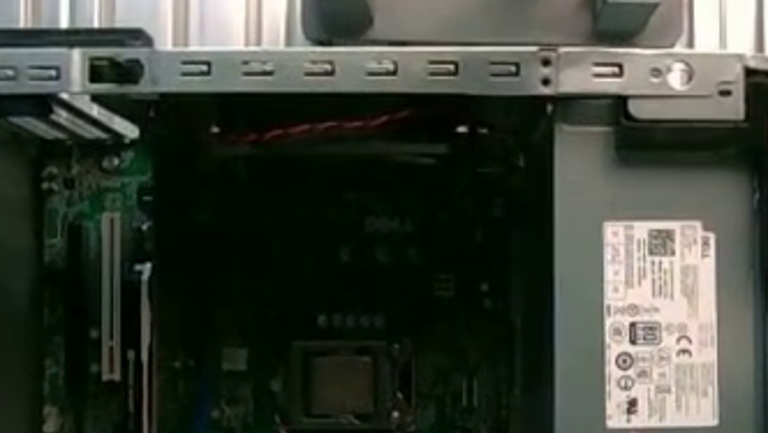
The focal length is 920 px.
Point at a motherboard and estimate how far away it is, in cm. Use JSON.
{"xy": [283, 325], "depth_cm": 47.6}
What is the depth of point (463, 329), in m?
0.481
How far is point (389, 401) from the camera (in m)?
0.477
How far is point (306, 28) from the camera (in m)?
0.492
